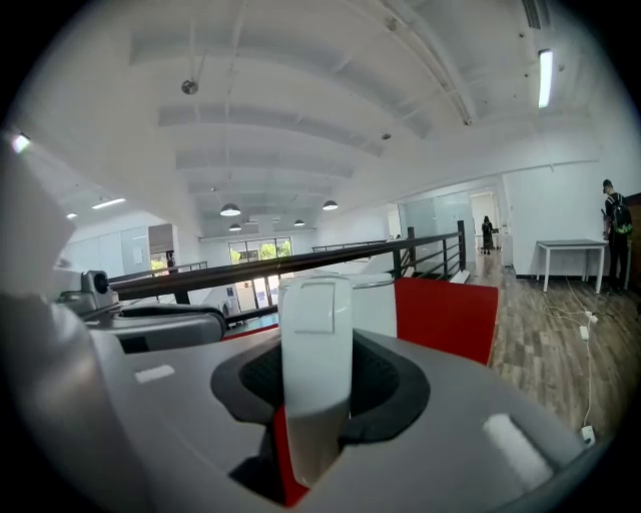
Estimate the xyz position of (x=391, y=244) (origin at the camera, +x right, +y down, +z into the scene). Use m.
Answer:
(0.530, -0.073, 1.123)

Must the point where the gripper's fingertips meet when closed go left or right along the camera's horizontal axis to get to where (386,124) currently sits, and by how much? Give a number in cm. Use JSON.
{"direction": "right", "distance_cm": 143.9}

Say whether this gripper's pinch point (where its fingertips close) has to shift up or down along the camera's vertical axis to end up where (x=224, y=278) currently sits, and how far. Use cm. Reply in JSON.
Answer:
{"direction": "down", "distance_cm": 4.9}

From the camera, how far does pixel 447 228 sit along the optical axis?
432.2 cm

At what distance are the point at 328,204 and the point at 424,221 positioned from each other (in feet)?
12.00

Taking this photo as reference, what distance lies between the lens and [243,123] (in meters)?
2.19

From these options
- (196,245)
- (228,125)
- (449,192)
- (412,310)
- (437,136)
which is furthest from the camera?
(196,245)

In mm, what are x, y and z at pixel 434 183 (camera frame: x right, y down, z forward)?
(2759, -1758, 3069)

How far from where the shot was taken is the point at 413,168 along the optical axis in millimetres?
3402

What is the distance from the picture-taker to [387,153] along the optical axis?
384.8 centimetres

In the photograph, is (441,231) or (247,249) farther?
(247,249)

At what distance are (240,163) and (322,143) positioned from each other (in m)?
2.27

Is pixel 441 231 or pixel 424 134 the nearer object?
pixel 424 134

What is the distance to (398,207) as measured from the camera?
542.5 cm

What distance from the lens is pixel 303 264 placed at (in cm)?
75.9

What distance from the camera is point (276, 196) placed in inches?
247.13

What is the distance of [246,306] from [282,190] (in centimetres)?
602.3

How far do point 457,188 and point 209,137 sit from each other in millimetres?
6716

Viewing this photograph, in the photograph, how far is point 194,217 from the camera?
4779 mm

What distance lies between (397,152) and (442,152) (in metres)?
1.29

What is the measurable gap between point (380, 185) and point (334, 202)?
158.3 centimetres

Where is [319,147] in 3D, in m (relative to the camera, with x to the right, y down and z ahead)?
(-0.093, -2.871, 3.575)

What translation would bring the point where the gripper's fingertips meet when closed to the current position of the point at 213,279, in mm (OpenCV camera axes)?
(-457, 52, 448)

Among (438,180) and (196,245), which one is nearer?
(438,180)

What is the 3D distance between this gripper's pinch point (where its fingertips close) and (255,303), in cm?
851.3

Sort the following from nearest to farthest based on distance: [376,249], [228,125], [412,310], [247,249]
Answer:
[412,310], [376,249], [228,125], [247,249]

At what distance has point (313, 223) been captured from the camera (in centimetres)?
819.8
